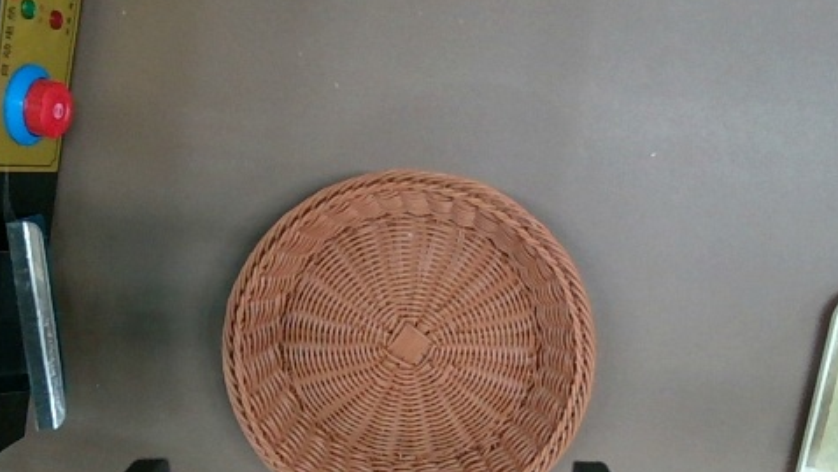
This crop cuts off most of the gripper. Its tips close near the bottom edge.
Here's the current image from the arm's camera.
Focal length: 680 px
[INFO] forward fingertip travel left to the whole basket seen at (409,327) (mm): 402
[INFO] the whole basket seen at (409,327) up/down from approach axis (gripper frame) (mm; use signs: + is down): 77
